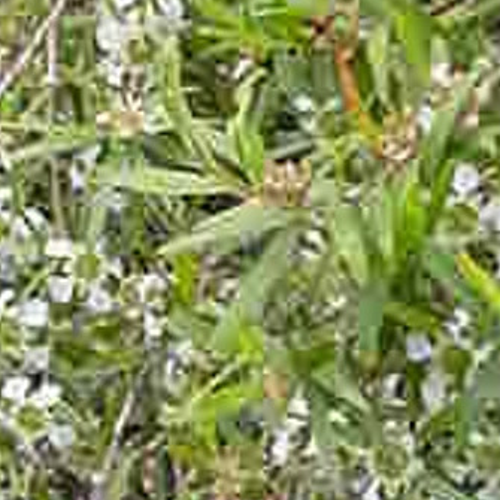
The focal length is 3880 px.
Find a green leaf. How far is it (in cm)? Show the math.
Position in the image: (232, 230)
Edges: (161, 254), (293, 211)
Size in pixels = √((293 − 161)² + (254 − 211)²) = 139 px
Physical size ≈ 2.3 cm
Distance = focal length × physical size / size in pixels = 3880 × 2.3 / 139 = 64.2 cm
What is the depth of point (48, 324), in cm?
71.9
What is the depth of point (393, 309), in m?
0.641
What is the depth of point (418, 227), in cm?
62.7
